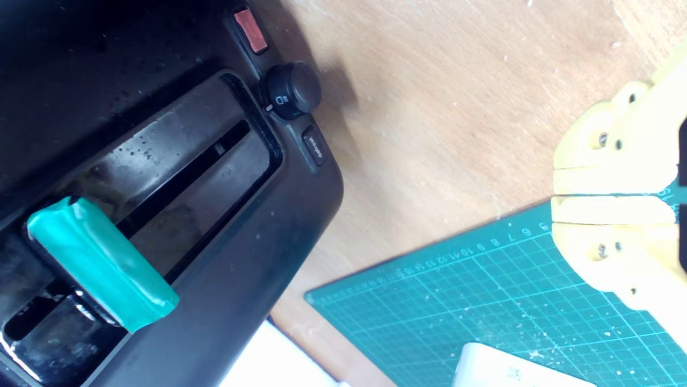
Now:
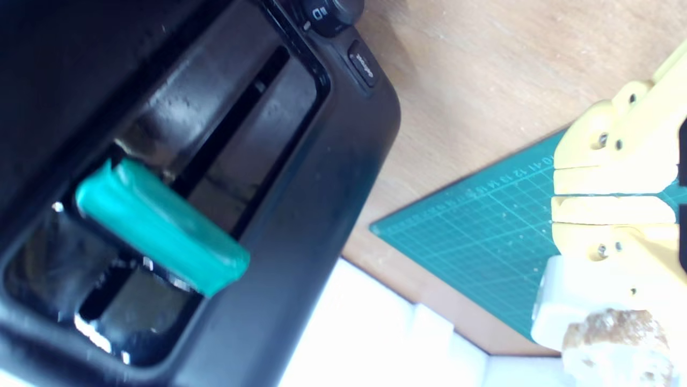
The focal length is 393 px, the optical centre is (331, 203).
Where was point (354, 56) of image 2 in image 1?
[307, 138]
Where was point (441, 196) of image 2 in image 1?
[374, 272]
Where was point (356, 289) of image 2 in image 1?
[284, 359]
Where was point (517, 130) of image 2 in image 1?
[440, 222]
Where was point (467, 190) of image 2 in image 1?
[396, 269]
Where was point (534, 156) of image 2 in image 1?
[454, 246]
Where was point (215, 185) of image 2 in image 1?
[159, 231]
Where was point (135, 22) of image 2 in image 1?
[117, 81]
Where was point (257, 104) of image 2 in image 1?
[214, 164]
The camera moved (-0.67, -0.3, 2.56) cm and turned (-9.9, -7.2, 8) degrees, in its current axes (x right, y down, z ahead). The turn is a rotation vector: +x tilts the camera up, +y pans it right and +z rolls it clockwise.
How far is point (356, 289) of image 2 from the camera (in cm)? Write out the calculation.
In image 1: (284, 359)
Lens distortion: small
With the camera's turn undone = (284, 359) rotated by (9.9, 7.2, -8) degrees = (351, 286)
Parallax in x = 351 - 356 = -5 px, too small to triangulate
Depth ≈ 64.4 cm
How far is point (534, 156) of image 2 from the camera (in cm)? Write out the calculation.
In image 1: (454, 246)
Lens distortion: small
With the camera's turn undone = (454, 246) rotated by (9.9, 7.2, -8) degrees = (511, 156)
Parallax in x = 511 - 534 = -23 px
Pixels from centre = 511 - 331 = 180 px
Depth = (focal length · move right - pixels from centre · move ahead) / parallax = (393 · (-0.67) - 180 · 2.56) / (-23) = (-263.31 - 460.8) / (-23) = -724.11 / (-23) = 31.5 cm
